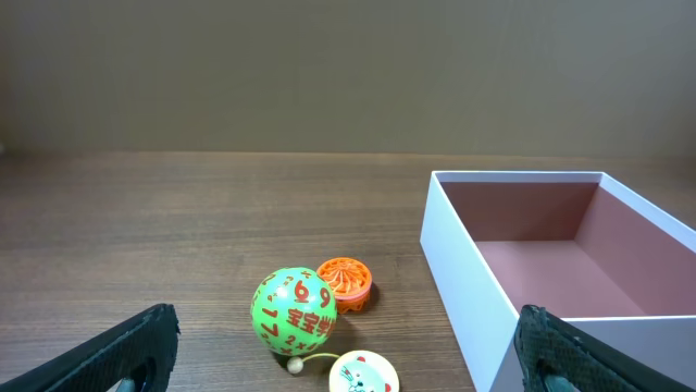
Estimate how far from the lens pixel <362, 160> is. 60.5cm
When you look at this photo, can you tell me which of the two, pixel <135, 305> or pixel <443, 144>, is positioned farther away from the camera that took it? pixel <443, 144>
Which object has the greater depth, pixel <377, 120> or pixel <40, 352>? pixel <377, 120>
